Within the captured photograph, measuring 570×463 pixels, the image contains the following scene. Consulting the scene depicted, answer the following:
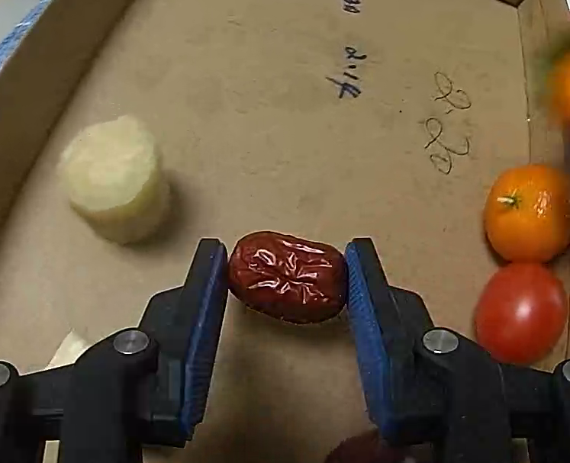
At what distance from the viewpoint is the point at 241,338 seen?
0.477 feet

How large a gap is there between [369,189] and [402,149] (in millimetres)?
23

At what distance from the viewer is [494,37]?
207 millimetres

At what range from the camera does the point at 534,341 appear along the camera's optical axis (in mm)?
133

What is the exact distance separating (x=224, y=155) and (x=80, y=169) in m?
0.06

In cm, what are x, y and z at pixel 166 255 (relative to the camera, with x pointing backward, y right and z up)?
(-15.2, -3.9, -0.9)

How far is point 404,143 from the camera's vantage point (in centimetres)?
17.6

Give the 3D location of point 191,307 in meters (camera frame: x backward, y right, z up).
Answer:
(-0.096, -0.019, -0.016)

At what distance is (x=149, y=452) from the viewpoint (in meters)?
0.13

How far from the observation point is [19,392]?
0.07m

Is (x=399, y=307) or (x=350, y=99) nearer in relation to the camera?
(x=399, y=307)

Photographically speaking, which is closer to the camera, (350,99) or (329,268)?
(329,268)

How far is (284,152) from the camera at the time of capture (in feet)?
0.56

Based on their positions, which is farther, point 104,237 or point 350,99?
point 350,99

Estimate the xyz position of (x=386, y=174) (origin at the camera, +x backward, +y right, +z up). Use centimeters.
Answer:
(-17.1, 3.8, 2.1)

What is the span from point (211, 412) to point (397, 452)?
0.06 m

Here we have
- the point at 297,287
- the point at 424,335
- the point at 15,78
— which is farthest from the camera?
the point at 15,78

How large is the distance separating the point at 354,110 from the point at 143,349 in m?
0.13

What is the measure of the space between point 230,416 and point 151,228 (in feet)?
0.21

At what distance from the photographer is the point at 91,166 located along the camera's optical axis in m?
0.13

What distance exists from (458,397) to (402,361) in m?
0.01

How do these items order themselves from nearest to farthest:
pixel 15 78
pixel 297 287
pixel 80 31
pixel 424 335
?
pixel 424 335
pixel 297 287
pixel 15 78
pixel 80 31

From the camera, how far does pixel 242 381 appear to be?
0.14m
